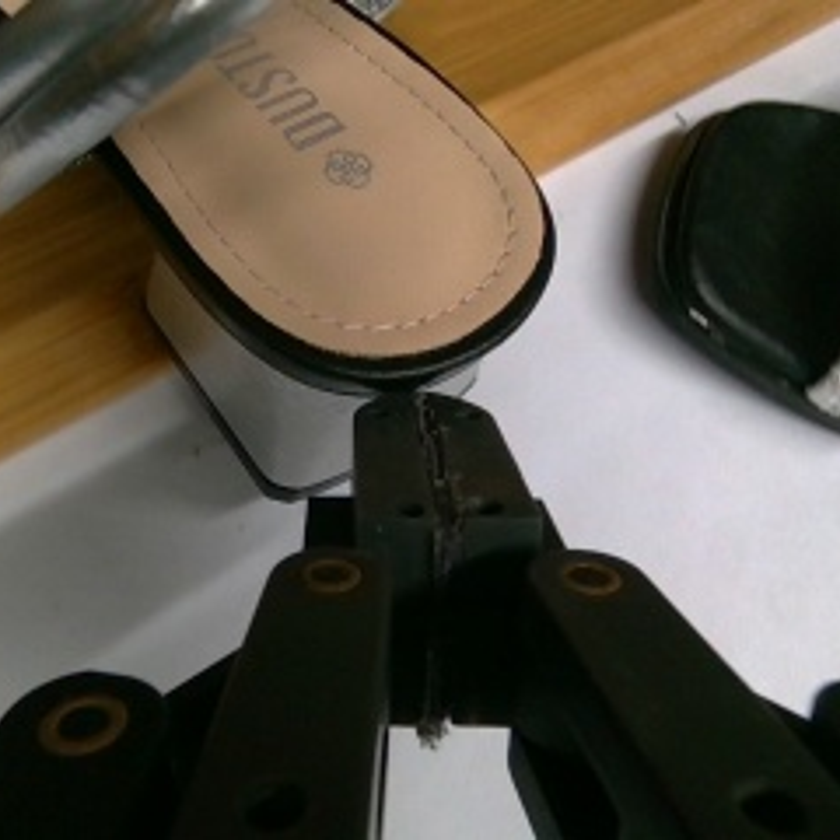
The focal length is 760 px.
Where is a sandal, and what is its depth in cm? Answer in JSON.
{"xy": [334, 194], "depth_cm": 11.3}
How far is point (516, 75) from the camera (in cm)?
19.1
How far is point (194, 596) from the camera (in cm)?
14.7
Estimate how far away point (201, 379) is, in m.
0.146
